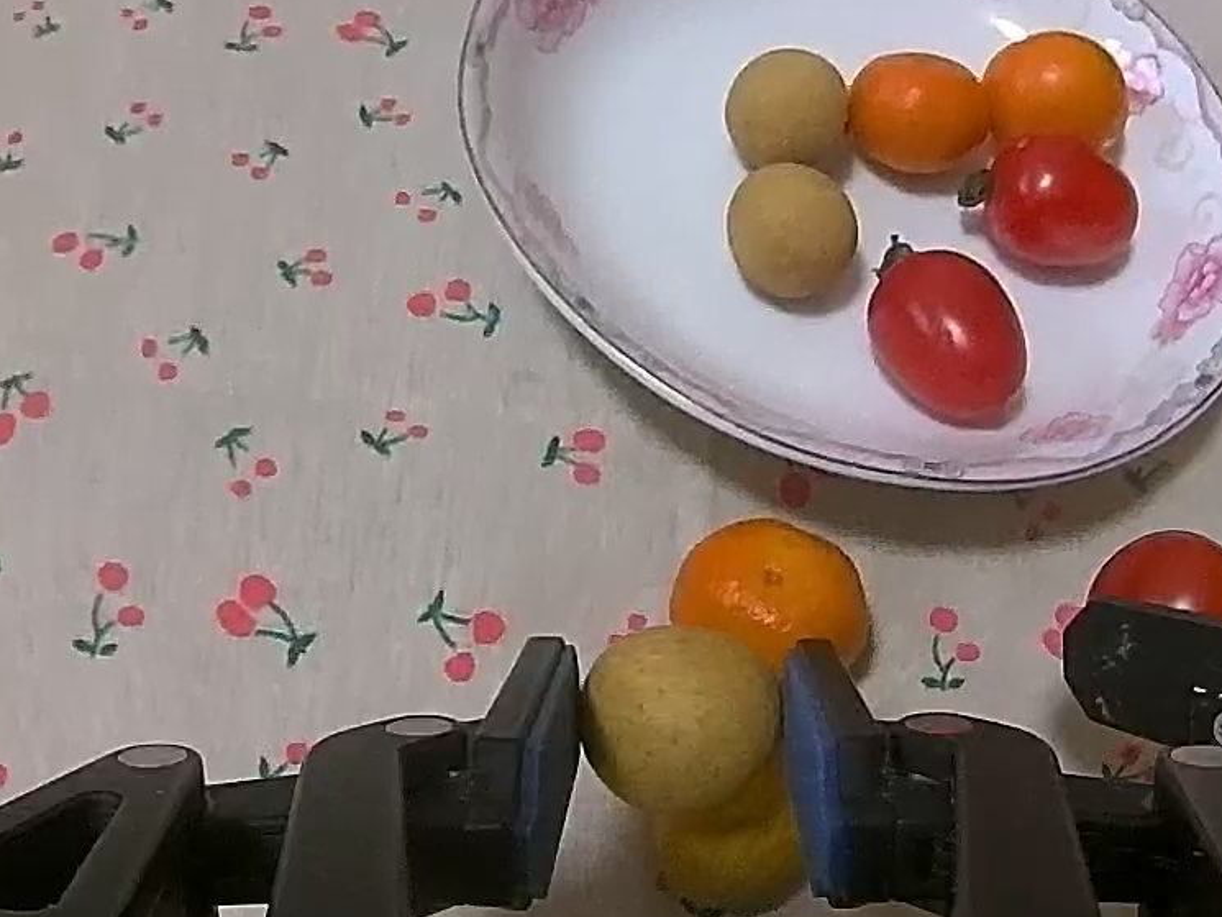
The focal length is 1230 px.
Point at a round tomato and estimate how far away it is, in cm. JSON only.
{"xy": [945, 328], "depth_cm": 23.5}
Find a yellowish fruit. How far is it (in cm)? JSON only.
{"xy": [681, 706], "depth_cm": 14.6}
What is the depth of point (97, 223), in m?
0.244
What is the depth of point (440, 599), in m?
0.220
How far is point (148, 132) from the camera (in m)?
0.261
